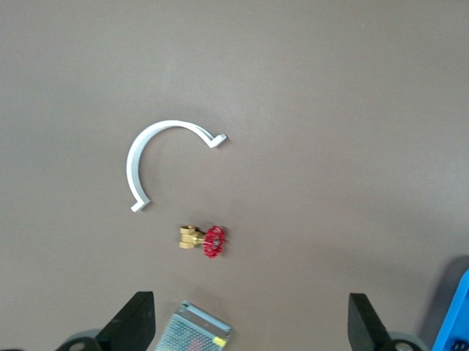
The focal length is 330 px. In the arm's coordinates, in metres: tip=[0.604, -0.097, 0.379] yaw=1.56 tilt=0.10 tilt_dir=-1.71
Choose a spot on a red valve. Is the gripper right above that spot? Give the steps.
Red valve: pixel (204, 239)
Where the gripper would land: (289, 207)
Offset right in the image ≈ -0.139 m
Offset up in the image ≈ -0.052 m
Image right, in the arm's axes = (cos(yaw), sin(yaw)) = (cos(1.56), sin(1.56)) = (0.011, 1.000)
Image up, in the arm's axes = (-sin(yaw), cos(yaw)) = (-1.000, 0.011)
Move = offset right · image right + offset up · image up = -0.139 · (0.011, 1.000) + (-0.052) · (-1.000, 0.011) = (0.050, -0.140) m
Goal = tip + move = (0.604, -0.097) + (0.050, -0.140) = (0.654, -0.237) m
Distance to move = √(0.050² + (-0.140)²) = 0.149 m
Lined up (within 0.02 m)? 0.149 ≥ 0.02, so no
